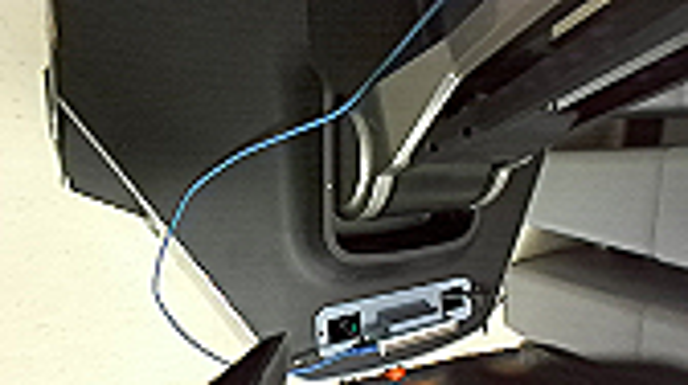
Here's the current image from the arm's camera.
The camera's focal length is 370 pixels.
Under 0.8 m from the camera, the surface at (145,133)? Yep.
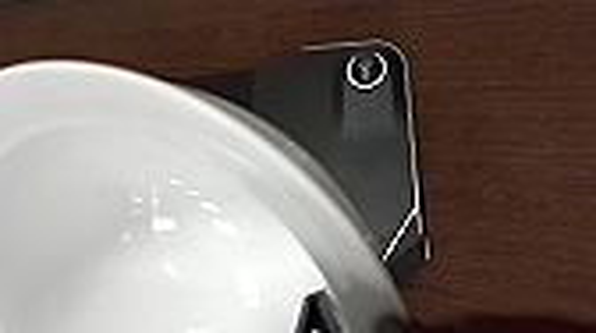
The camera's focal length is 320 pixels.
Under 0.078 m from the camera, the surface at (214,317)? Nope.
